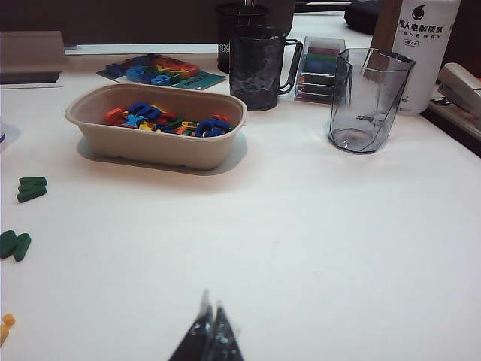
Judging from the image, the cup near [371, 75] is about 0.121 metres long.
